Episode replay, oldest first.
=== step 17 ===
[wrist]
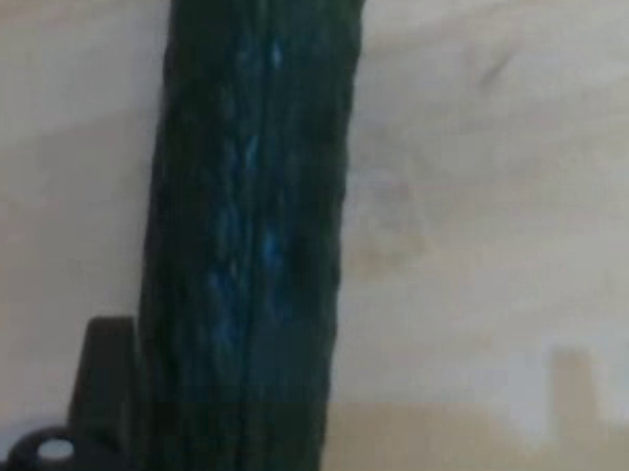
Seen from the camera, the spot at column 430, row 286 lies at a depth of 27.1cm.
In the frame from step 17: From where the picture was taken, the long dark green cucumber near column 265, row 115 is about 23.6cm away.
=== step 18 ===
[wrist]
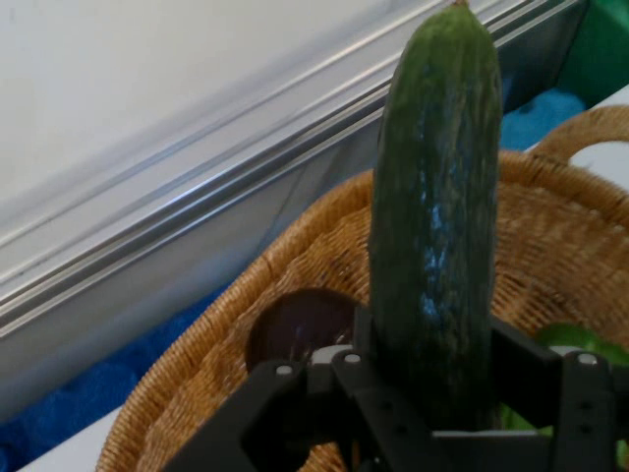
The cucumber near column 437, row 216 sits 13.4cm from the camera.
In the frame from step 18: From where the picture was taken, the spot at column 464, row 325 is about 13.8cm away.
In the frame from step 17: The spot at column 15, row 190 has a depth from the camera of 27.9cm.
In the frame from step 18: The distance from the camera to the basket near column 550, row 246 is 38.1cm.
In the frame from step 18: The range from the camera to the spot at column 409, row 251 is 13.7cm.
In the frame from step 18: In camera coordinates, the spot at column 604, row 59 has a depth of 65.2cm.
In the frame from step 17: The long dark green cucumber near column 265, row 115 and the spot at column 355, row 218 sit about 4.6cm from each other.
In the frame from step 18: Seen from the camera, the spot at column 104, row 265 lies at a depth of 48.0cm.
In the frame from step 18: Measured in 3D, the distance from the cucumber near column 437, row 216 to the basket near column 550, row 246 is 27.6cm.
